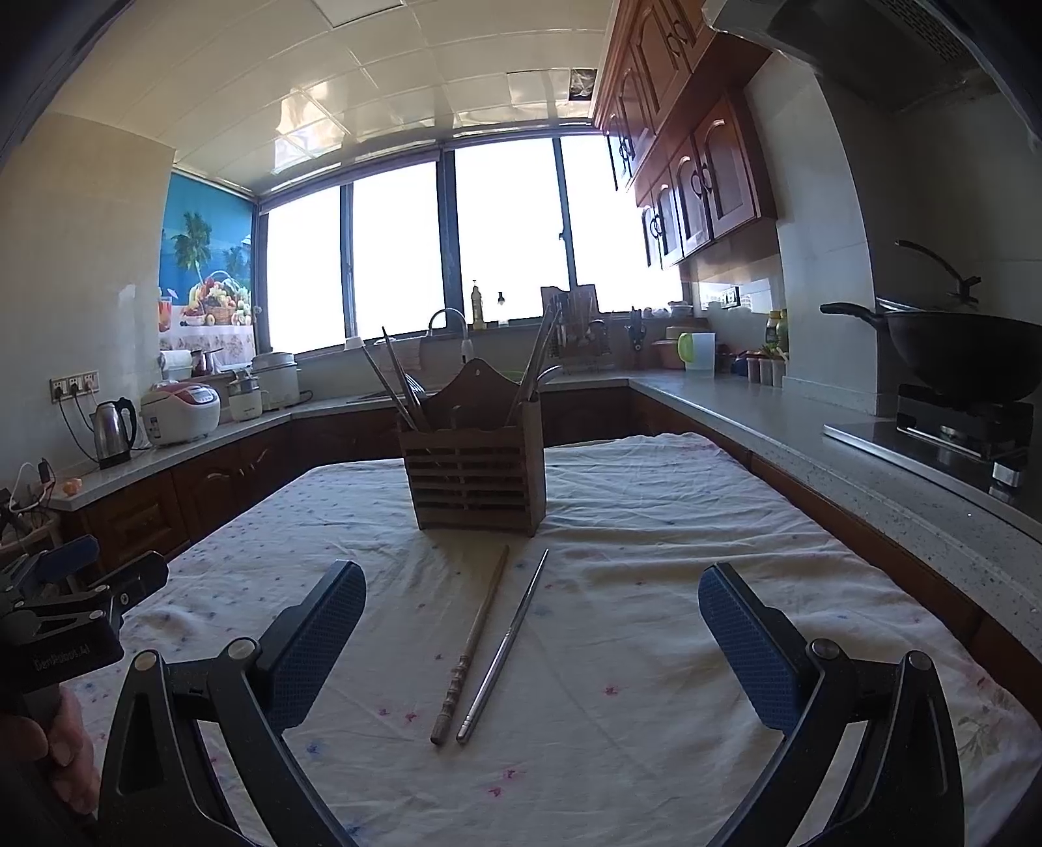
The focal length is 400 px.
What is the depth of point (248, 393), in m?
1.477
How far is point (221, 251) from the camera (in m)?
1.653
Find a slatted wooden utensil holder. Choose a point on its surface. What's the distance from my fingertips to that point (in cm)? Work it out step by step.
Where the fingertips would meet: pixel (532, 558), depth ≈ 12.9 cm
Slatted wooden utensil holder: pixel (475, 472), depth ≈ 41.5 cm
Ahead = object depth − fingertip depth = 41.5 − 12.9 = 28.6 cm
Right of the fingertips ≈ -5.7 cm
Down from the fingertips ≈ -1.1 cm
Total distance = √(ahead² + right² + down²) = √(28.6² + (-5.7)² + (-1.1)²) = 29.2 cm
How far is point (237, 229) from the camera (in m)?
1.759
